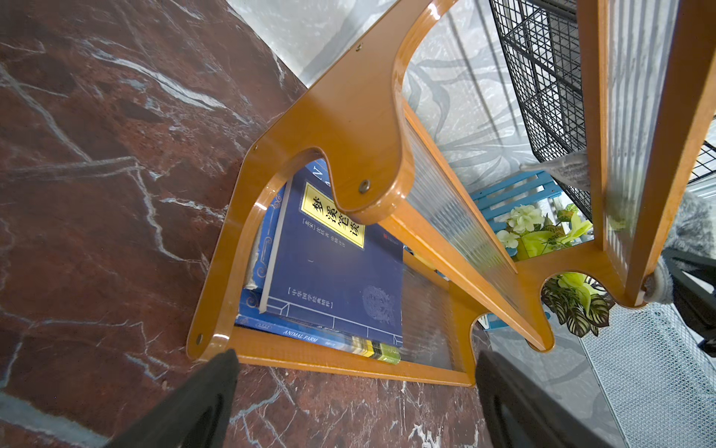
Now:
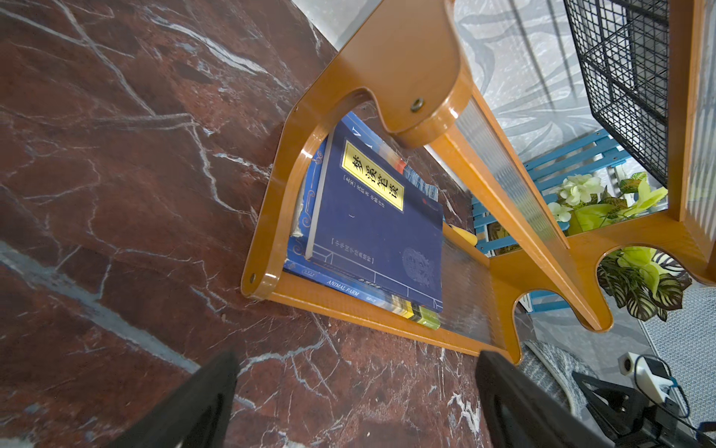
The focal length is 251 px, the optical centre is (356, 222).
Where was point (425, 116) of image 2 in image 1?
[371, 202]
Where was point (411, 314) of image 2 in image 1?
[371, 352]
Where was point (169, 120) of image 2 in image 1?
[108, 166]
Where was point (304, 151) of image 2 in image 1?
[259, 203]
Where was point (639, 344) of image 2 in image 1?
[578, 355]
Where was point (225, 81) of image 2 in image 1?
[177, 119]
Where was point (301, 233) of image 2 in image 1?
[255, 285]
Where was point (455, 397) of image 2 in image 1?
[416, 428]
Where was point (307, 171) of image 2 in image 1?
[262, 220]
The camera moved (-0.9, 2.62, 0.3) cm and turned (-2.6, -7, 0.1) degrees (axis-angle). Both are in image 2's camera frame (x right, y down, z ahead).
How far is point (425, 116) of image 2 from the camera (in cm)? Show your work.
In image 1: (371, 202)
Lens distortion: small
Corrected for the turn = (371, 202) rotated by (2.6, 7, -0.1) degrees = (402, 190)
Parallax in y = 190 - 116 = 74 px
Pixels from centre = 190 - 222 = -32 px
Depth = (focal length * move down - pixels from centre * move ahead) / parallax = (251 * 2.62 - (-32) * 0.3) / 74 = (657.62 - (-9.6)) / 74 = 667.22 / 74 = 9.0 cm
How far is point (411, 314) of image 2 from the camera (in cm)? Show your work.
In image 1: (371, 352)
Lens distortion: small, but non-square pixels can throw off triangulation
Depth by eye ~ 26.2 cm
